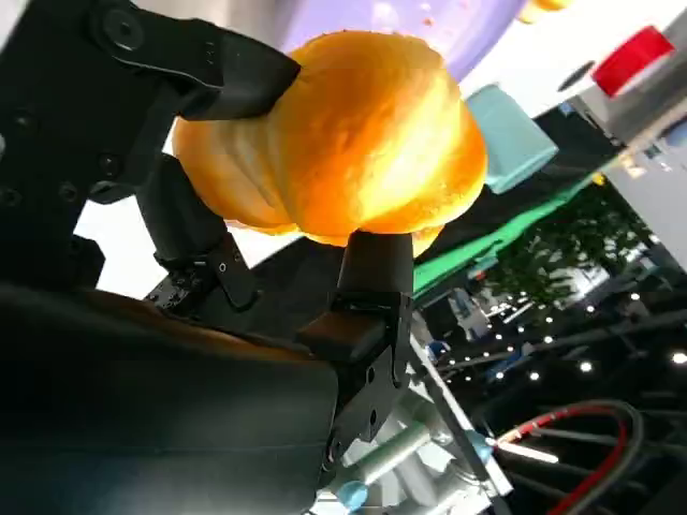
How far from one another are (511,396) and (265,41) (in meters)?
5.79

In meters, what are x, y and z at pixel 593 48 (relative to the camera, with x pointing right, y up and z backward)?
(0.323, 0.276, -0.540)

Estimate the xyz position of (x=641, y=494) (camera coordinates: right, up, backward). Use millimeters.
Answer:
(2352, -1848, -3296)

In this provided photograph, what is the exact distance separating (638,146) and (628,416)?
3.28 m

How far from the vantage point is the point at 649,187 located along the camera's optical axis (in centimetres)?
208.3

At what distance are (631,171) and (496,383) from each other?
3974mm

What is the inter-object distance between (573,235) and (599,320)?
1.46 m

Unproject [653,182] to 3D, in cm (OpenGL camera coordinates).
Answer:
(152.6, 38.7, -205.5)

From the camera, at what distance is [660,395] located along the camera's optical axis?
4035 millimetres

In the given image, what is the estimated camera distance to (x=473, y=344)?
546.3 centimetres

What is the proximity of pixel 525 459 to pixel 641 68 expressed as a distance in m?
5.14

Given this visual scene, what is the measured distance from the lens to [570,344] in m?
4.82

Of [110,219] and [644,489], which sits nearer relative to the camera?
[110,219]

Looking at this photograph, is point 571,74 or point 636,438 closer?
point 571,74

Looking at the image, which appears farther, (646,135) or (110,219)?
(646,135)

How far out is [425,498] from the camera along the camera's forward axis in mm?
1607

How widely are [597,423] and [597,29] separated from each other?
5.08m

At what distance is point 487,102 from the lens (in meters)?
0.44

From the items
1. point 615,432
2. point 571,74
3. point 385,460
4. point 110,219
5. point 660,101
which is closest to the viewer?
point 110,219

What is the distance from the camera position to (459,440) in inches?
32.06

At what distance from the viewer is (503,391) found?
532.8 centimetres

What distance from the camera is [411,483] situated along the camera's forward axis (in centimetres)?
162.6

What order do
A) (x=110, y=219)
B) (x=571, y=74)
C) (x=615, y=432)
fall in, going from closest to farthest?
(x=110, y=219) < (x=571, y=74) < (x=615, y=432)
